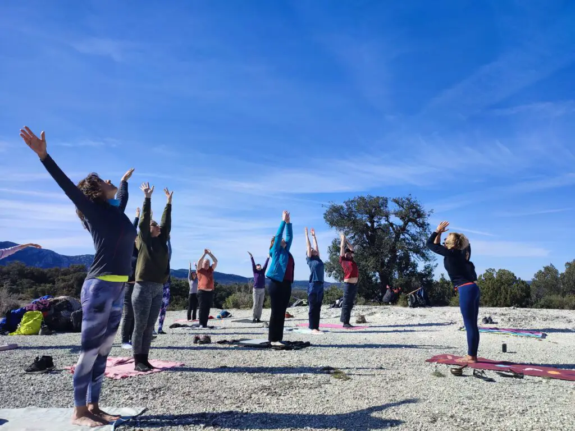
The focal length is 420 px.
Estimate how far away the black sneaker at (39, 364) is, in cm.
524.6
